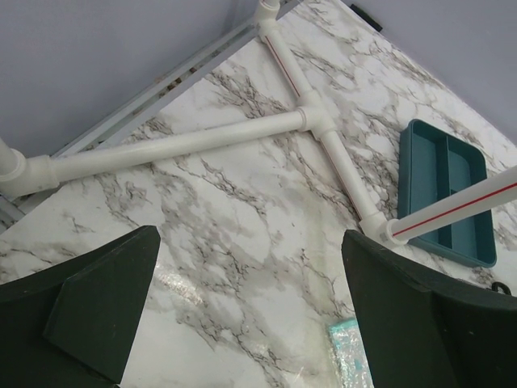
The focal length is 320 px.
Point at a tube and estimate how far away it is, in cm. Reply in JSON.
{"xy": [496, 190], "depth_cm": 26.0}
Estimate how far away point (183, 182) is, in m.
0.37
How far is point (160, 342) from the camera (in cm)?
29.9
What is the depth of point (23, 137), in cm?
31.8
